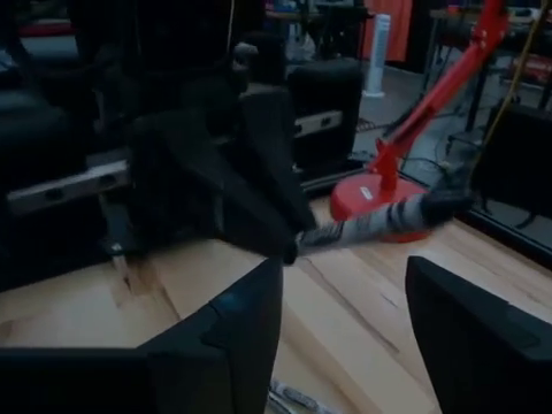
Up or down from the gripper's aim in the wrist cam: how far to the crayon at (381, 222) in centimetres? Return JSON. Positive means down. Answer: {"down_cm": -1.9}
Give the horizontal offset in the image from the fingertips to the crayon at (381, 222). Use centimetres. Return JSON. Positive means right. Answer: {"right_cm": 0.7}
